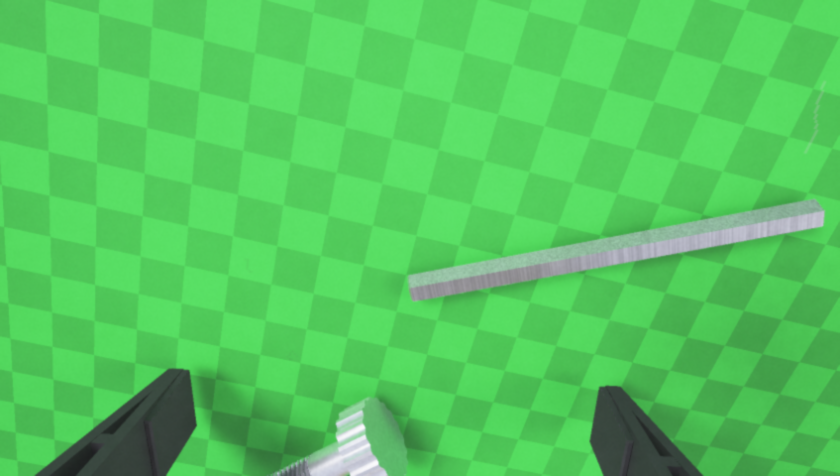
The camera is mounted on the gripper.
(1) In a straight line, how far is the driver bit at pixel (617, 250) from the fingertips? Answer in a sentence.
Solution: From the fingertips, the distance to the driver bit at pixel (617, 250) comes to 60 mm.
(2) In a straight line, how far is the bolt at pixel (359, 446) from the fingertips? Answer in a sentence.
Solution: From the fingertips, the distance to the bolt at pixel (359, 446) comes to 13 mm.
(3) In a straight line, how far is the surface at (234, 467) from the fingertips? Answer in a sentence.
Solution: From the fingertips, the distance to the surface at (234, 467) comes to 49 mm.
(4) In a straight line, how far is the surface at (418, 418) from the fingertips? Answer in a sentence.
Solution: From the fingertips, the distance to the surface at (418, 418) comes to 12 mm.
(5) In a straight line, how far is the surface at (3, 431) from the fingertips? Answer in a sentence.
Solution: From the fingertips, the distance to the surface at (3, 431) comes to 99 mm.
